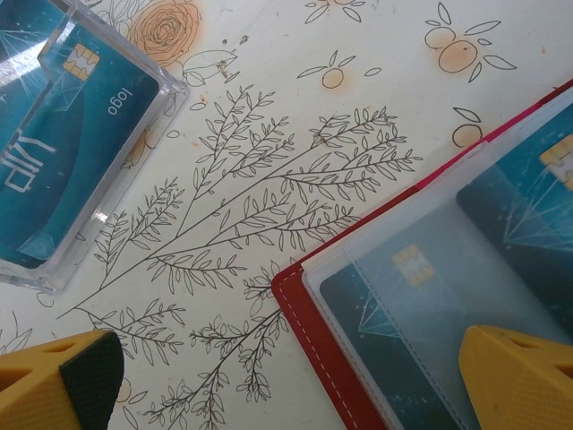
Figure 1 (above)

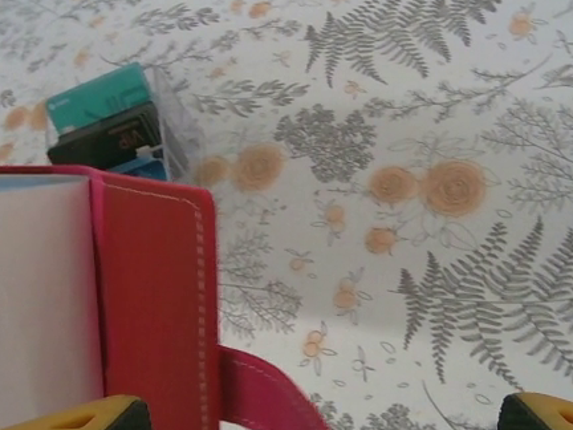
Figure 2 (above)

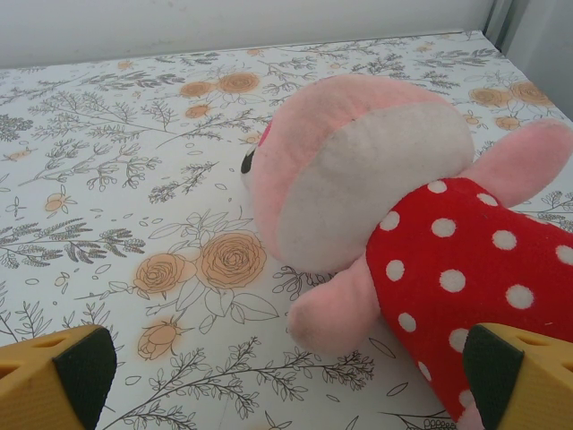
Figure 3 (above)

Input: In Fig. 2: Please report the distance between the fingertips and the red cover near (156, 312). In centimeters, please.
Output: Approximately 6.8cm.
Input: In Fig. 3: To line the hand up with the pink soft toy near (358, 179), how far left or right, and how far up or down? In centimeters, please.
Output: 2.8cm to the right and 2.1cm up in the gripper's frame.
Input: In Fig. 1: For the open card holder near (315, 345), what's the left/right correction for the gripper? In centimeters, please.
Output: Close to 0.9cm to the right.
